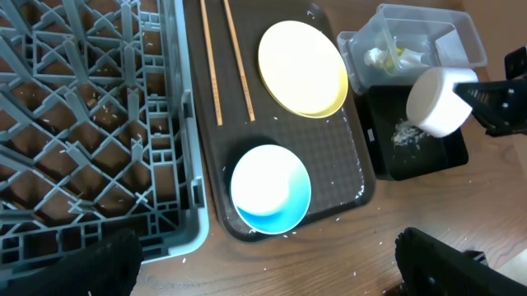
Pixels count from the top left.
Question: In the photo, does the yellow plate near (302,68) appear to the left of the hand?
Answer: no

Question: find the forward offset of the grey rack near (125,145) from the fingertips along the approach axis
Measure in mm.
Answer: 231 millimetres

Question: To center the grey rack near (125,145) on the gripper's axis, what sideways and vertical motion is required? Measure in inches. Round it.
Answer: left: 7 inches / down: 3 inches

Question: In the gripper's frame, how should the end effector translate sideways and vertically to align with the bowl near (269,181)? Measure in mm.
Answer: right: 6 millimetres / down: 151 millimetres

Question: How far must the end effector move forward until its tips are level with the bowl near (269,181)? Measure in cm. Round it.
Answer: 27 centimetres

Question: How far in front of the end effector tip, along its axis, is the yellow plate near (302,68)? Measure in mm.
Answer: 432 millimetres

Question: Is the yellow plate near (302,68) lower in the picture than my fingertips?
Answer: no

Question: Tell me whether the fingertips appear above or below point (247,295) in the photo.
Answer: above

